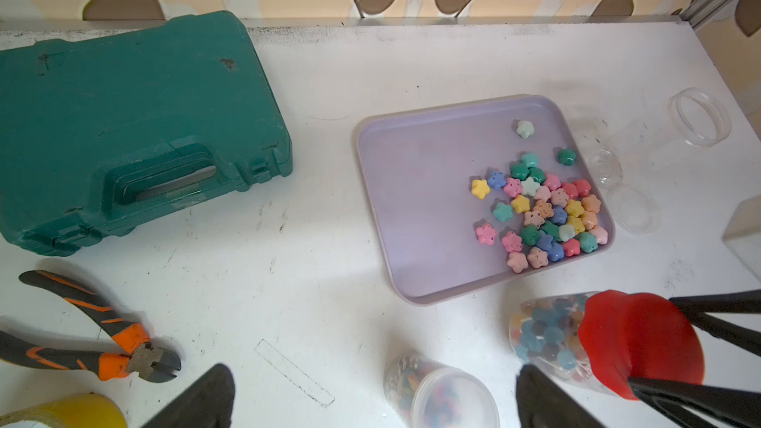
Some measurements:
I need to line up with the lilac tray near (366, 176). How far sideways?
Left 1.1 cm
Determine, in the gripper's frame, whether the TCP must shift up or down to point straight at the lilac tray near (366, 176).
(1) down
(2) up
1
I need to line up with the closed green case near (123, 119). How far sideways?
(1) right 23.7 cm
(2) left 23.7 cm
2
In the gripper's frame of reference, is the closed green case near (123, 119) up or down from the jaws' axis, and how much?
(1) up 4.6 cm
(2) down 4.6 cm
1
